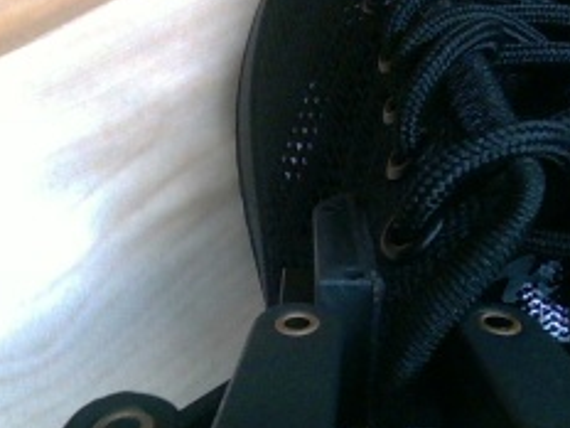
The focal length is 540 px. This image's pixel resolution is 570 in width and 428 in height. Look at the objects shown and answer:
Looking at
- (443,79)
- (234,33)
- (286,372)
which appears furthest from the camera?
(234,33)

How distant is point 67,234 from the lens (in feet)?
0.56

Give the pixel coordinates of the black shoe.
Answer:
[485, 75]

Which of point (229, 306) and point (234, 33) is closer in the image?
point (229, 306)

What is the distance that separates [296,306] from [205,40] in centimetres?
13.6

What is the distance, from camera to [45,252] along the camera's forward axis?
0.17 metres

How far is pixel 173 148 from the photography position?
0.585ft

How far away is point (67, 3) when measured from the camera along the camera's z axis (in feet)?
0.59

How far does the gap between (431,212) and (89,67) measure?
0.460 ft

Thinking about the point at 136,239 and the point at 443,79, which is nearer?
the point at 443,79

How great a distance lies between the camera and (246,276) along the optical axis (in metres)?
0.17

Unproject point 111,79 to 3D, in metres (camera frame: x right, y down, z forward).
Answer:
(-0.058, -0.045, 0.182)

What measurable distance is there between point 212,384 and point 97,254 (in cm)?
5.4

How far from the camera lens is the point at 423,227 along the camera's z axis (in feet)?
0.28

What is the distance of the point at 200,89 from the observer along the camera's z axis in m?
0.18

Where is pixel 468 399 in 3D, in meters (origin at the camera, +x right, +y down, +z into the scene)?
(0.024, 0.024, 0.068)

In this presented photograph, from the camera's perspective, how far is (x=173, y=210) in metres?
0.17
